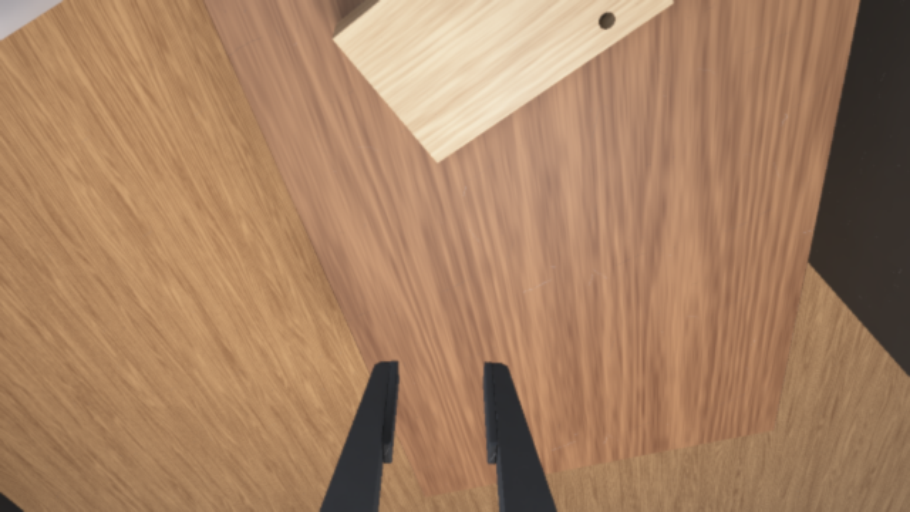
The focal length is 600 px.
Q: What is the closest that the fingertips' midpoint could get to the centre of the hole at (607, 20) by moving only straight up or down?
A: 147mm.
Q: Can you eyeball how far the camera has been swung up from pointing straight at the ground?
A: 38°.
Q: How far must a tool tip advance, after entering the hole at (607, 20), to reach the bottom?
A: 22mm.
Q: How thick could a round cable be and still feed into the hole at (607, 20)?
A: 13mm.
